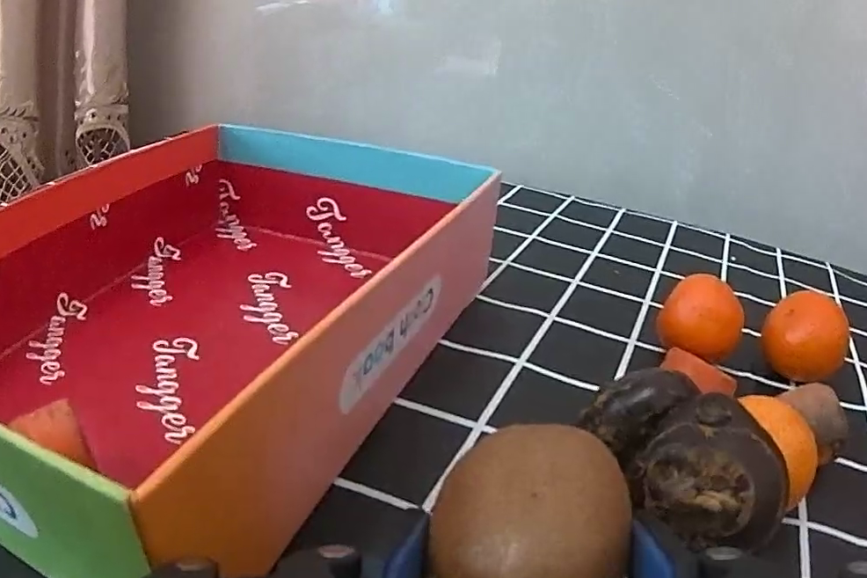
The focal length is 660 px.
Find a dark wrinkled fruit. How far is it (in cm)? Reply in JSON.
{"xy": [710, 473], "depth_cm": 16.4}
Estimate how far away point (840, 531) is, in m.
0.205
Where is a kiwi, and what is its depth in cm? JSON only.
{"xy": [529, 521], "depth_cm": 11.8}
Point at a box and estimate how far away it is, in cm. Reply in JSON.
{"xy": [231, 299], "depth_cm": 26.9}
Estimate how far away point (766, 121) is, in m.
0.444
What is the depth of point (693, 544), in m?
0.167
